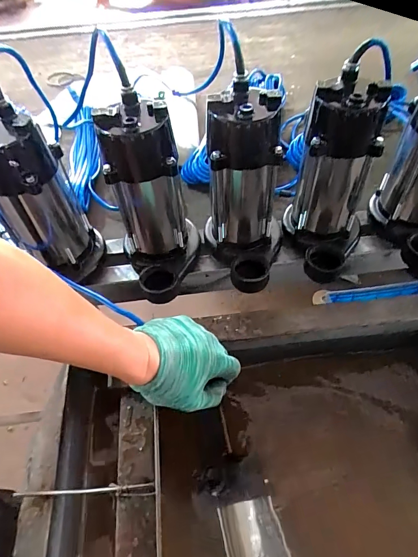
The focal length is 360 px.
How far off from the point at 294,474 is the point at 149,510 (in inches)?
9.40

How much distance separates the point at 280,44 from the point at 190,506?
116.7 cm

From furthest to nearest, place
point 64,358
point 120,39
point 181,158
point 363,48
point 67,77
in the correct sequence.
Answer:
point 120,39 > point 67,77 > point 181,158 > point 363,48 > point 64,358

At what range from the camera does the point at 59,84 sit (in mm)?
1004

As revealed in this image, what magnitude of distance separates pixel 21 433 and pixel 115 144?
1.204m

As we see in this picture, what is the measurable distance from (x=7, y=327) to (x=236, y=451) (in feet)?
1.269

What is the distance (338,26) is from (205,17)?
1.535ft

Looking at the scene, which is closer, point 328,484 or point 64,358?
point 64,358

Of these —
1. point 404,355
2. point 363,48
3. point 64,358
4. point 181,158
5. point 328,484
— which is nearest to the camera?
point 64,358

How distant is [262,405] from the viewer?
0.558 m

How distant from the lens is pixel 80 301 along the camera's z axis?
332mm

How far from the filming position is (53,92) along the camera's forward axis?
1010 millimetres

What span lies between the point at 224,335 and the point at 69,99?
0.816 meters

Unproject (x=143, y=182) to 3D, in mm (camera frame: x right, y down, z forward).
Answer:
(-79, -117, 441)

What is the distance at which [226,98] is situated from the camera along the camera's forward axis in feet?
1.410

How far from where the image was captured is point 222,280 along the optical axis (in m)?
0.596

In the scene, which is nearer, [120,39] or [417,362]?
[417,362]

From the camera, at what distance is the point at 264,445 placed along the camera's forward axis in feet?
1.766

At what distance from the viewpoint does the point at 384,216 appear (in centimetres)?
57.6

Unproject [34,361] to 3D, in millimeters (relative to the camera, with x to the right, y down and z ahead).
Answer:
(-689, 328, 1430)

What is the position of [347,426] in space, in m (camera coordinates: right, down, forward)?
(0.204, 0.218, 0.533)

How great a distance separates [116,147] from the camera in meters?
0.414

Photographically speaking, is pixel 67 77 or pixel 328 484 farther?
pixel 67 77
